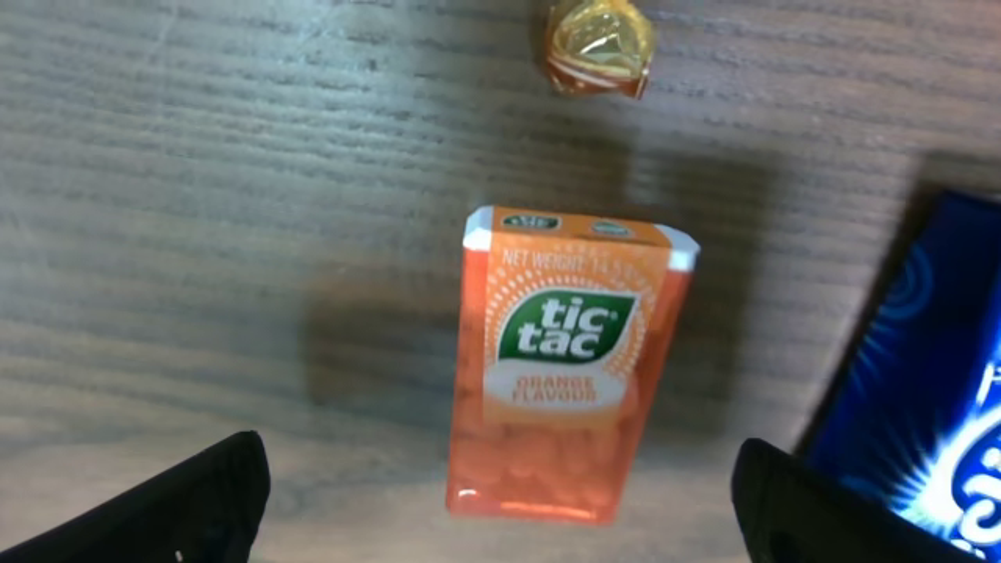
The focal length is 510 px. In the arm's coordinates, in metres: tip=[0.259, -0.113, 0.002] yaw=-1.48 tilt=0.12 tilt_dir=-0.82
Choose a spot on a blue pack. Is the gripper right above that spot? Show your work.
Blue pack: pixel (923, 390)
Spot straight below the gripper: (490, 470)
Error right in the picture: about 0.075 m
Error up in the picture: about 0.018 m
Picture right, in the arm's axes = (cos(yaw), sin(yaw)) = (cos(-1.48), sin(-1.48)) = (0.091, -0.996)
Picture up, in the arm's axes = (-sin(yaw), cos(yaw)) = (0.996, 0.091)
Move = error right * picture right + error up * picture up = 0.075 * (0.091, -0.996) + 0.018 * (0.996, 0.091) = (0.025, -0.073) m
Target = tip + move = (0.259, -0.113) + (0.025, -0.073) = (0.284, -0.186) m
Distance to move = sqrt(0.025^2 + (-0.073)^2) = 0.077 m
Lined up (within 0.02 m)? 0.077 >= 0.02, so no
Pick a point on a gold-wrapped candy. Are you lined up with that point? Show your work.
Gold-wrapped candy: pixel (595, 46)
Spot straight below the gripper: (490, 470)
Error right in the picture: about 0.017 m
Error up in the picture: about 0.074 m
Picture right, in the arm's axes = (cos(yaw), sin(yaw)) = (cos(-1.48), sin(-1.48)) = (0.091, -0.996)
Picture up, in the arm's axes = (-sin(yaw), cos(yaw)) = (0.996, 0.091)
Move = error right * picture right + error up * picture up = 0.017 * (0.091, -0.996) + 0.074 * (0.996, 0.091) = (0.075, -0.010) m
Target = tip + move = (0.259, -0.113) + (0.075, -0.010) = (0.334, -0.123) m
Distance to move = sqrt(0.075^2 + (-0.010)^2) = 0.076 m
Lined up (within 0.02 m)? 0.076 >= 0.02, so no
